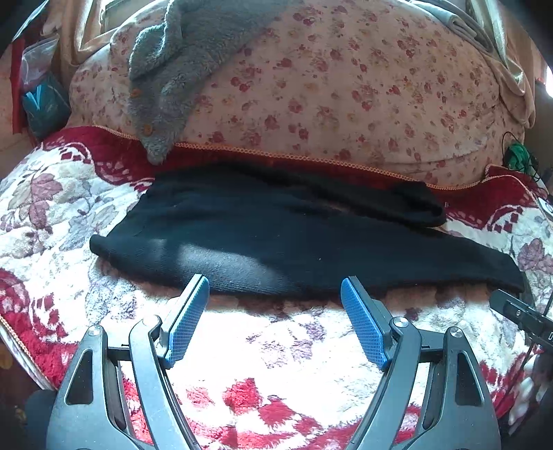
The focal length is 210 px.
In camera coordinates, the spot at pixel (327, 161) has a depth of 0.406 meters.
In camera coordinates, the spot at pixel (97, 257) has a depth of 0.208 meters.
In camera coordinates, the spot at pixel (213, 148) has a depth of 0.407 meters.
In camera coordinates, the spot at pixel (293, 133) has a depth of 0.394 meters.
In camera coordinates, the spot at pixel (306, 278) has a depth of 0.185 meters.
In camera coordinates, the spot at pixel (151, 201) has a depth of 0.282 meters.
